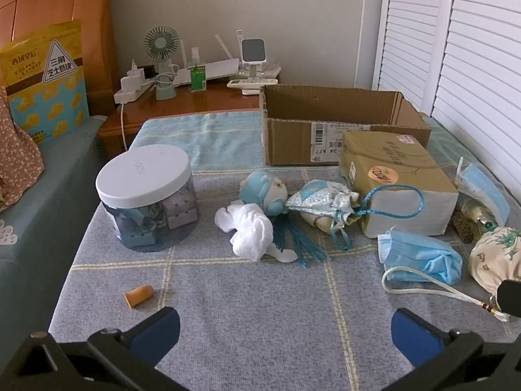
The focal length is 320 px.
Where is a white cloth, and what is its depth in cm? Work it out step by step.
Location: (252, 241)
Opposite edges: (233, 252), (271, 223)
Span in the image = √((271 − 233)² + (252 − 223)²) = 48 px
Actual span ≈ 4.2 cm
Distance = focal length × actual span / span in the image = 320 × 4.2 / 48 = 28.0 cm
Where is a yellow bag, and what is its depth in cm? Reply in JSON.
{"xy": [42, 68], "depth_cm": 56.9}
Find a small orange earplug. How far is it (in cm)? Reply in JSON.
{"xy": [141, 294], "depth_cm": 25.7}
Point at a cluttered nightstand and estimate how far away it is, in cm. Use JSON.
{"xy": [216, 99], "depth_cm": 79.2}
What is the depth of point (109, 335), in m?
0.087
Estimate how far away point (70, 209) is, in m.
0.593
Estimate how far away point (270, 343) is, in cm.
23.8
